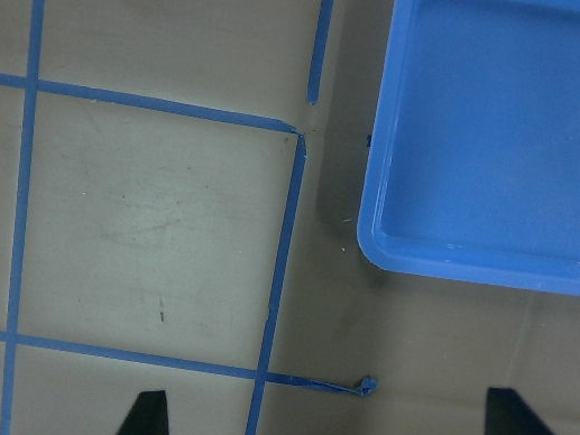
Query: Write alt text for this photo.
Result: A blue plastic tray sits on a grayish surface marked with a grid of blue tape.
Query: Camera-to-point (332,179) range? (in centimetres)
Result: 46.7 cm.
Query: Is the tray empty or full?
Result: The part of the tray in view is empty.
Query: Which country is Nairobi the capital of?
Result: Kenya
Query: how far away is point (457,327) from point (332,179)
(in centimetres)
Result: 18.7 cm.
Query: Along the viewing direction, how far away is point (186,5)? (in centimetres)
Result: 43.6 cm.
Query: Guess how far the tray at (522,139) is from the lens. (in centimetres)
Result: 45.9 cm.
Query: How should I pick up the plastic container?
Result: Grip it by its raised rim and keep it level as you lift.
